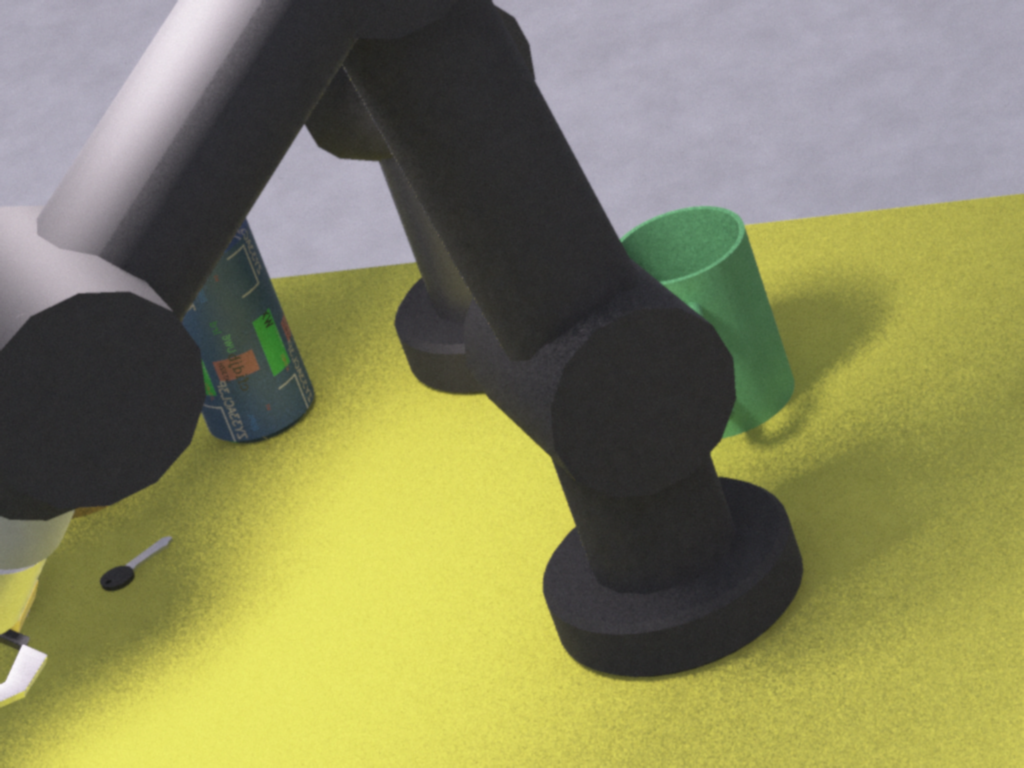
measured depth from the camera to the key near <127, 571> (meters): 2.3
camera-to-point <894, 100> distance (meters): 3.8
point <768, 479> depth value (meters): 2.2
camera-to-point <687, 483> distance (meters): 2.1
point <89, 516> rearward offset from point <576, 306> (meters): 0.4
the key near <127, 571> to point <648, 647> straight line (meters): 0.4
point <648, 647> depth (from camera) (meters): 2.1
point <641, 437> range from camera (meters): 2.0
